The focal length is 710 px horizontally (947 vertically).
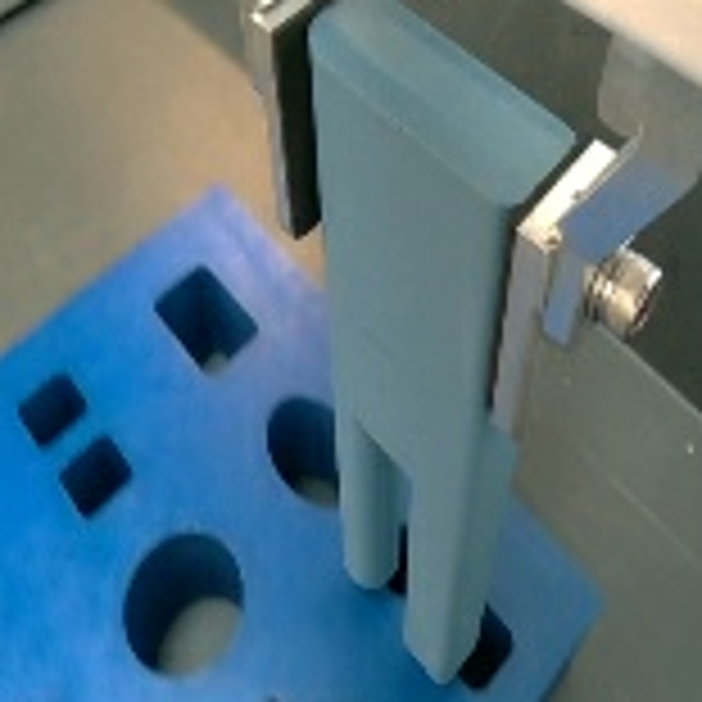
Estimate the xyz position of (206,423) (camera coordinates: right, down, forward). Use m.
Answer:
(-0.060, 0.023, 0.293)

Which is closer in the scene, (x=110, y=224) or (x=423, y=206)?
(x=423, y=206)

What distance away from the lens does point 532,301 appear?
11.6cm

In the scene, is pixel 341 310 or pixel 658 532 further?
pixel 658 532

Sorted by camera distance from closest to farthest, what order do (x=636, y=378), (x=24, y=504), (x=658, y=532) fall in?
1. (x=24, y=504)
2. (x=658, y=532)
3. (x=636, y=378)

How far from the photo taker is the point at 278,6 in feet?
0.44

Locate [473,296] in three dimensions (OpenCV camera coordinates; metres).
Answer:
(0.022, -0.007, 0.125)

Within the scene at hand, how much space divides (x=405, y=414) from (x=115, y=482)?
0.622 ft

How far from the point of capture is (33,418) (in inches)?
12.05

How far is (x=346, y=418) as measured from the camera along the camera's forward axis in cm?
18.8

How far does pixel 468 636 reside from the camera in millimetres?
208

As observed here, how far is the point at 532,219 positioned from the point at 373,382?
62mm

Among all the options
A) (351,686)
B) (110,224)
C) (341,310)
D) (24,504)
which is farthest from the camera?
(110,224)

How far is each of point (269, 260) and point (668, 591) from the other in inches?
8.48

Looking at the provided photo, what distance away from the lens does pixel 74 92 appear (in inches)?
18.70

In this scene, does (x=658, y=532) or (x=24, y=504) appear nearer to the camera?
(x=24, y=504)

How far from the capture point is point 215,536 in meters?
0.27

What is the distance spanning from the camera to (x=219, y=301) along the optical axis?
1.114ft

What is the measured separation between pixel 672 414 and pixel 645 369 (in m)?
0.02

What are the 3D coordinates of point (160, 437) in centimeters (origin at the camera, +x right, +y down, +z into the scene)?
(-7.8, 2.7, 29.1)

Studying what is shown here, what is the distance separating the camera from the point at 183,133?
456mm

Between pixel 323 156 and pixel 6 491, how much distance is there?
20.1 centimetres

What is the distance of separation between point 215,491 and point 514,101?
0.19 m
